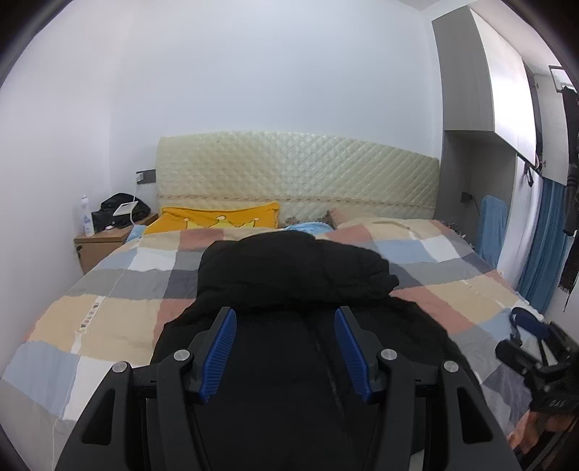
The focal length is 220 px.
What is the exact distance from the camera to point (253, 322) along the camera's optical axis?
1.364 ft

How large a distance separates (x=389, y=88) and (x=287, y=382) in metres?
1.624

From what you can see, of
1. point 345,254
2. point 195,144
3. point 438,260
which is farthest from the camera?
point 195,144

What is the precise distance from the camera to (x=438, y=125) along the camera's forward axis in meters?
1.115

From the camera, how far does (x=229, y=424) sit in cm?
20.1

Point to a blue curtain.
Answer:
(543,250)

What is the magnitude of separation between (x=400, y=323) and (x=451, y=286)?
0.409m

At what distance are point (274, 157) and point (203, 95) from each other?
61.2cm

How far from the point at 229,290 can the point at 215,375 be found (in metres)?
0.377

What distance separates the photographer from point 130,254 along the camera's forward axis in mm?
722

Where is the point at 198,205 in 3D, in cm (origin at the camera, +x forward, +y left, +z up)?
(112.7, 48.4, 26.0)

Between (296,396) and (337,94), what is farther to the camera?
(337,94)

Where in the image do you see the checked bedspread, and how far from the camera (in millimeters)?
(109, 326), 373 millimeters

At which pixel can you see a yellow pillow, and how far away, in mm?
(217, 221), 959 mm

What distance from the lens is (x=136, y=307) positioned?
1.528 ft

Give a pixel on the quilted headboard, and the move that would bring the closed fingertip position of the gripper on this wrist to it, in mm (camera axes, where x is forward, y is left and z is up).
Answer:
(297,174), offset (1016, -55, 459)

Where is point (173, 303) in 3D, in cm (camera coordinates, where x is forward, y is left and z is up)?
(50.8, 28.9, -12.8)

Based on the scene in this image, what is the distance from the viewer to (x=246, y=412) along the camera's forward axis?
8.81 inches

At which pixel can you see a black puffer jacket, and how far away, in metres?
(290, 275), 0.455 metres

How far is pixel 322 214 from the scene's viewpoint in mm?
1223

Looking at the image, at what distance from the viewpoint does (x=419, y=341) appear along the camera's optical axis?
1.194 ft

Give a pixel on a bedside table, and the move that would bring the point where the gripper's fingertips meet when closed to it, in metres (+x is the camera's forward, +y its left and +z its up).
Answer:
(105, 246), offset (0.729, 0.929, 0.068)

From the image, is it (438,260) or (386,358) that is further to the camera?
(438,260)
